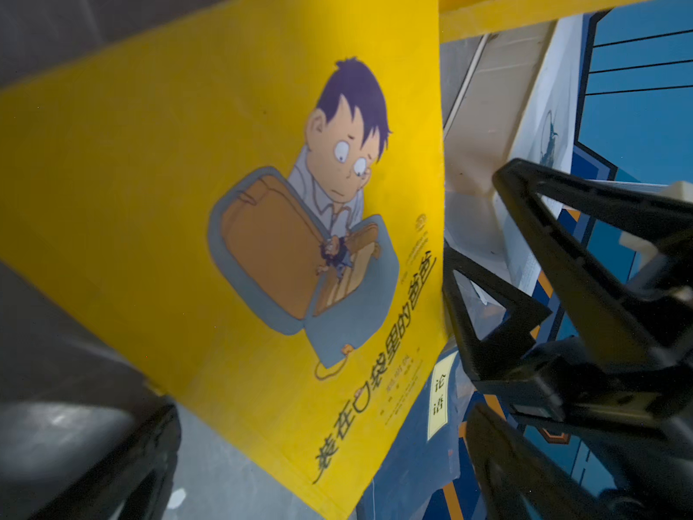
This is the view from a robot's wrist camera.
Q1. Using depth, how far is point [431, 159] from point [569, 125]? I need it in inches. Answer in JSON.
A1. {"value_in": 8.7}

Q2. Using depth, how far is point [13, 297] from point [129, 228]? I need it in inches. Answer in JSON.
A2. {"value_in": 1.2}

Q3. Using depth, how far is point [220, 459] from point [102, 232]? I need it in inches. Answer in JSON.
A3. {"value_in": 4.0}

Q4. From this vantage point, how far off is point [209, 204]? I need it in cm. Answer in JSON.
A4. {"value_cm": 7.2}

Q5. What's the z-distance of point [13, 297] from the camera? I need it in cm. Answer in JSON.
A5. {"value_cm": 5.9}

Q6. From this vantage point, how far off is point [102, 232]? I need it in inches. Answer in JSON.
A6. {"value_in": 2.3}

